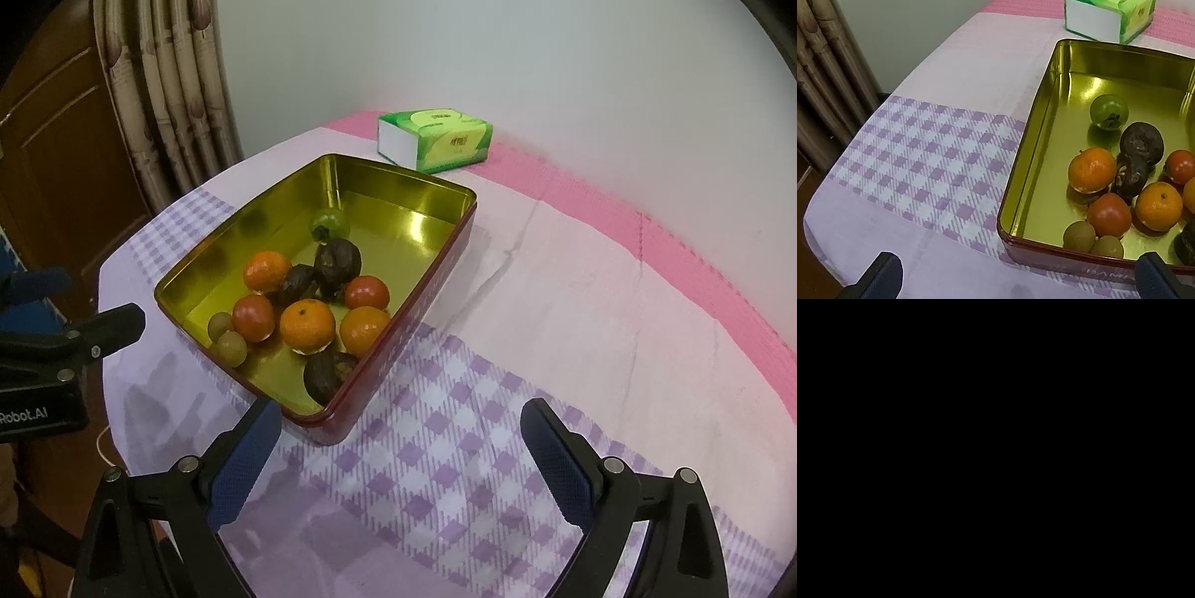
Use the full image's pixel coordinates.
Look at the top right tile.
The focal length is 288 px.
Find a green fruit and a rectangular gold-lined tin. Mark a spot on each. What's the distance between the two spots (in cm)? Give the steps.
Green fruit: pixel (1109, 111), depth ≈ 25.2 cm
Rectangular gold-lined tin: pixel (1048, 117), depth ≈ 28.9 cm
Difference across the image ≈ 5.3 cm
Depth difference = 28.9 - 25.2 = 3.7 cm
Total distance = sqrt(difference across the image^2 + depth difference^2) = sqrt(5.3^2 + 3.7^2) = 6.5 cm
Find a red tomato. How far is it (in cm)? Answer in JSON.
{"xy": [1109, 213], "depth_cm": 19.8}
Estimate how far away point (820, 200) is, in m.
0.270
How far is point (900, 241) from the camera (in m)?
0.233
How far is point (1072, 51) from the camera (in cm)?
30.4
